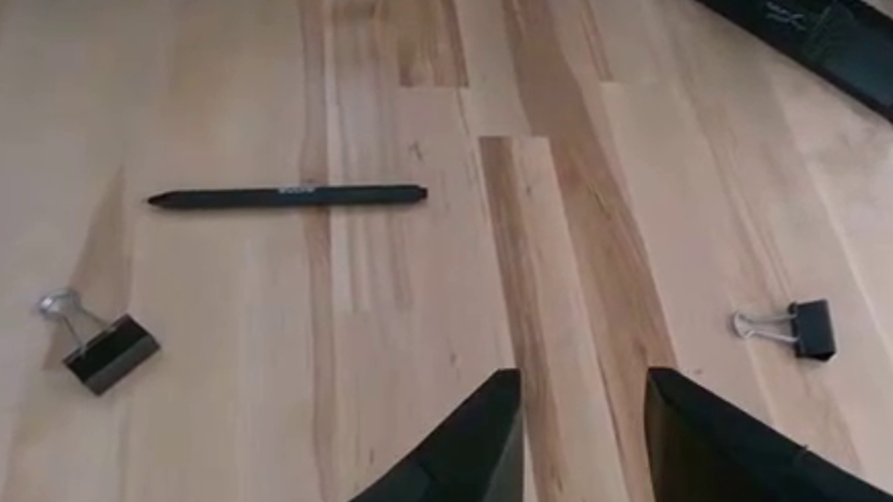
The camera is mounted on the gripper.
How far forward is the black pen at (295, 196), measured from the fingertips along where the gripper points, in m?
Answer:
0.247 metres.
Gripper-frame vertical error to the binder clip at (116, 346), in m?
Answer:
Down 0.074 metres.
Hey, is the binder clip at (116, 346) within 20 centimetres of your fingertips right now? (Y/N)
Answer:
N.
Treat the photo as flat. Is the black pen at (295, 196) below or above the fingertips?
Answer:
Above.
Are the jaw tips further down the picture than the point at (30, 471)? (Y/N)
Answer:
N.
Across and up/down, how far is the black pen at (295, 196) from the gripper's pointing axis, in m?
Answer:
Left 0.133 metres, down 0.027 metres.
